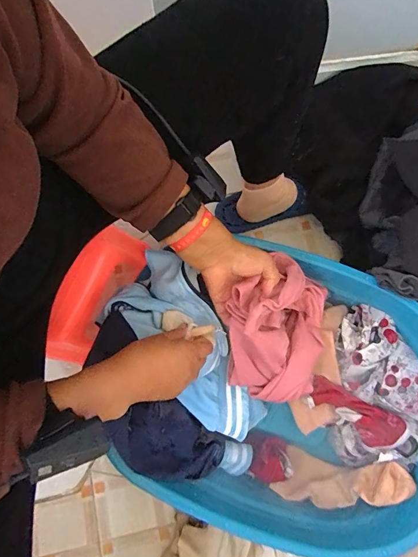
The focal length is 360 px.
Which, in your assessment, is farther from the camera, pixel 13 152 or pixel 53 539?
pixel 53 539

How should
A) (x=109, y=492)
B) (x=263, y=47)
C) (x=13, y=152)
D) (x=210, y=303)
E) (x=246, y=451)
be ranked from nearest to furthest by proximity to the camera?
1. (x=13, y=152)
2. (x=263, y=47)
3. (x=210, y=303)
4. (x=246, y=451)
5. (x=109, y=492)

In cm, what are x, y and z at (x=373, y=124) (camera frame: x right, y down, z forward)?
(30.0, -28.1, 65.0)

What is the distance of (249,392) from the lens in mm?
569

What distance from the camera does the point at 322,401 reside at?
585 millimetres

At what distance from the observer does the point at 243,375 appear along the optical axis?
0.543 metres

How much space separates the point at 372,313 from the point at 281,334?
0.667ft

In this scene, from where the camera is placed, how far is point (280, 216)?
0.744m

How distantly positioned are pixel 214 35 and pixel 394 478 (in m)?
0.655

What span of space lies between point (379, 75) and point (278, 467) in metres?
0.713

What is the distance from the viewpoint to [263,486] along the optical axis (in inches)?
23.65

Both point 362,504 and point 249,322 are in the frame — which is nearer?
point 249,322

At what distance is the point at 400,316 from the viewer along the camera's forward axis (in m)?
0.590

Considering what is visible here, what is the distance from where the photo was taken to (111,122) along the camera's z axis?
0.344 m

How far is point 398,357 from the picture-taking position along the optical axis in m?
0.597

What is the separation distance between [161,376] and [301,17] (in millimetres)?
409

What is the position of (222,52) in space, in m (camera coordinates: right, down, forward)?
(0.016, -0.268, 0.425)

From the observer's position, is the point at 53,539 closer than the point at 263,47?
No

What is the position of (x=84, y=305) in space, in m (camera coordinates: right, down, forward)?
(-0.187, 0.040, 0.552)

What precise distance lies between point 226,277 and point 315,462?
376 millimetres

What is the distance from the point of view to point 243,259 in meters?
0.450

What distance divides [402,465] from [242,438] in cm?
25.3

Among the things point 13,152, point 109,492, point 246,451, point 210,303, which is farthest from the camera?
point 109,492
